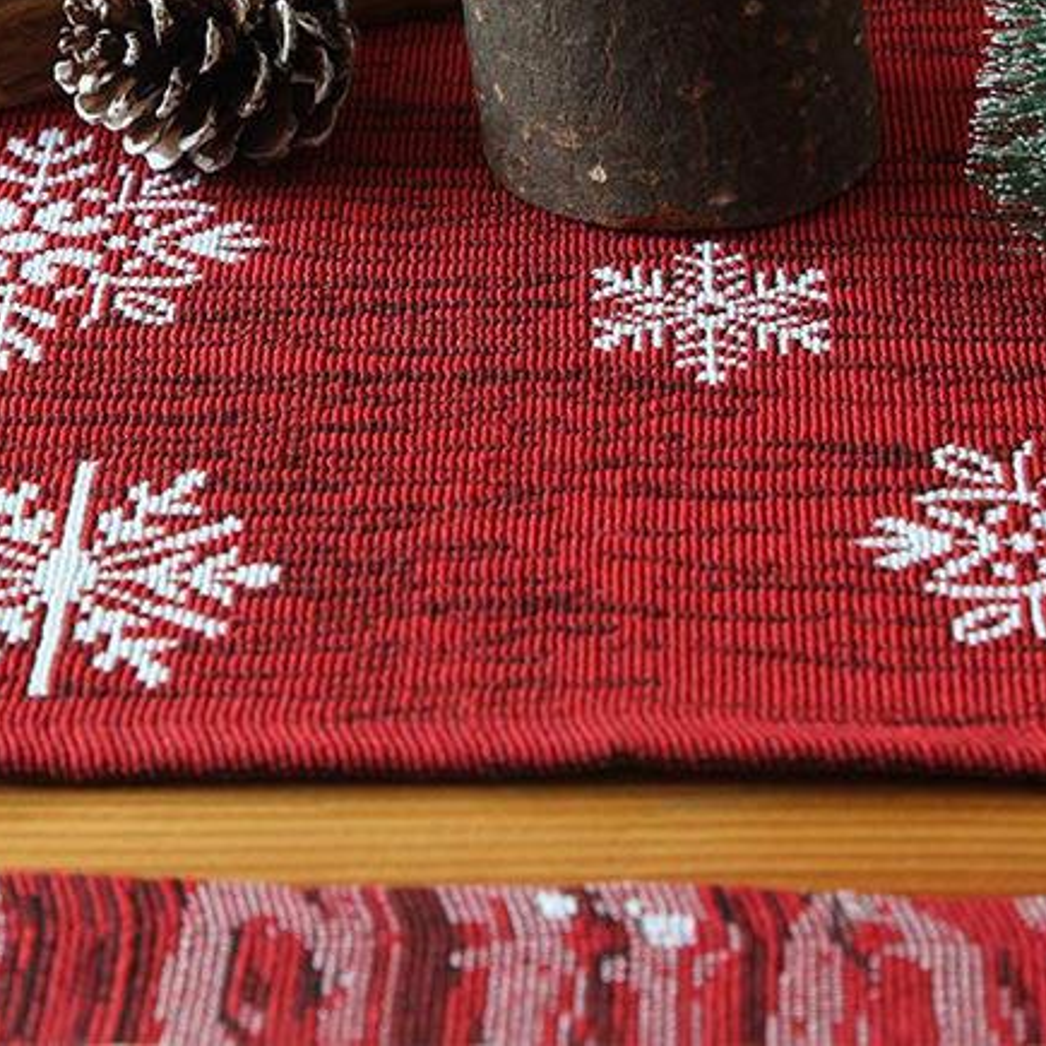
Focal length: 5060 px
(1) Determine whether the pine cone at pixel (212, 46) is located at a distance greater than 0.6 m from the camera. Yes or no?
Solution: Yes
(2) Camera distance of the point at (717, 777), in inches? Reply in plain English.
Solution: Measured from the camera, the point at (717, 777) is 29.1 in away.
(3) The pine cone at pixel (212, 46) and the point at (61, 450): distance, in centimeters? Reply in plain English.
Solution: A string stretched from the pine cone at pixel (212, 46) to the point at (61, 450) would measure 8.9 cm.
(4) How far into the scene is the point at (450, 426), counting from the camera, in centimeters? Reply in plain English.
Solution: The distance from the camera to the point at (450, 426) is 80.5 cm.
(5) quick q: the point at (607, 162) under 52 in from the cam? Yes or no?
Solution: Yes
